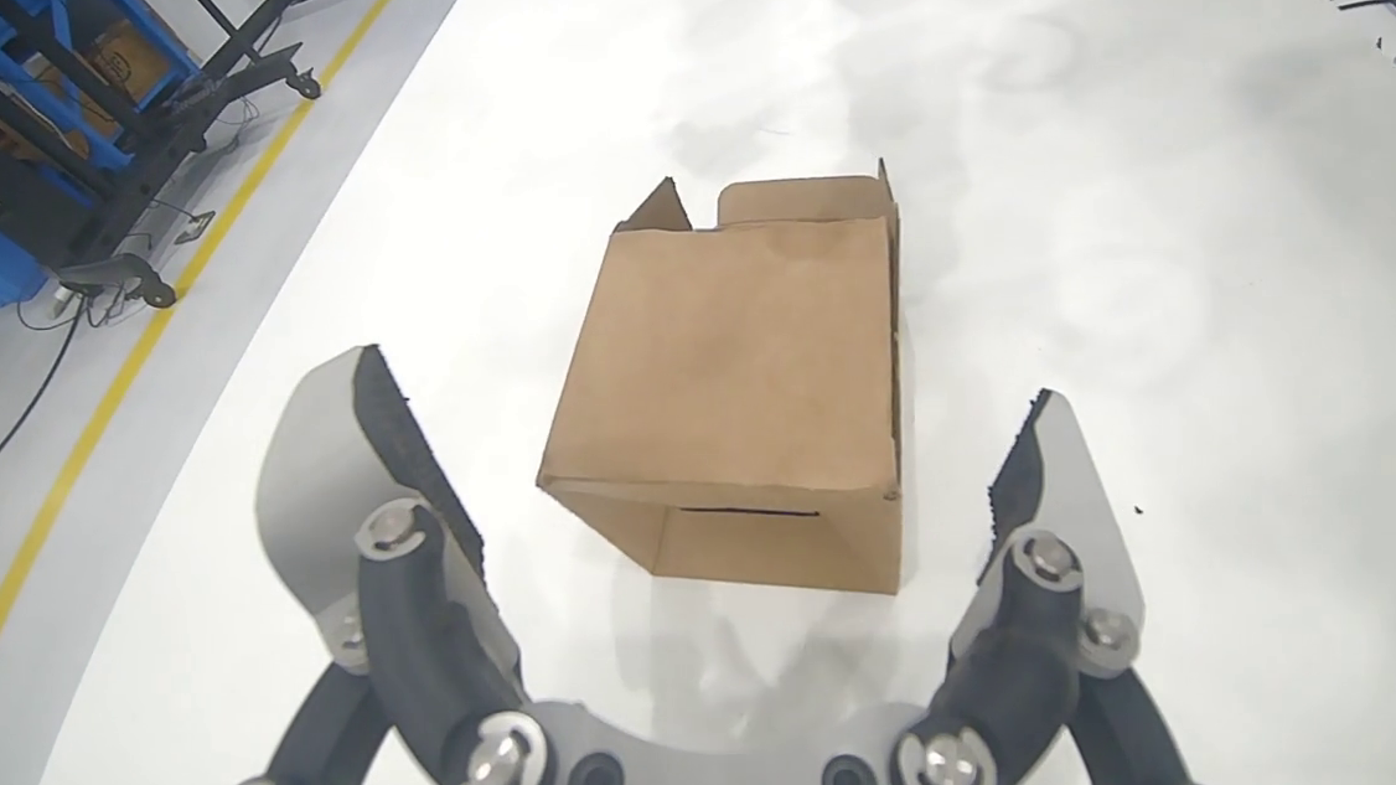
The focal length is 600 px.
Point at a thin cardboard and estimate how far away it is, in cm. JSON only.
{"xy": [724, 430], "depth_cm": 13.0}
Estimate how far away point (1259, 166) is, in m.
0.239
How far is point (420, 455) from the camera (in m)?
0.092
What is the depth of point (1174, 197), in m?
0.239
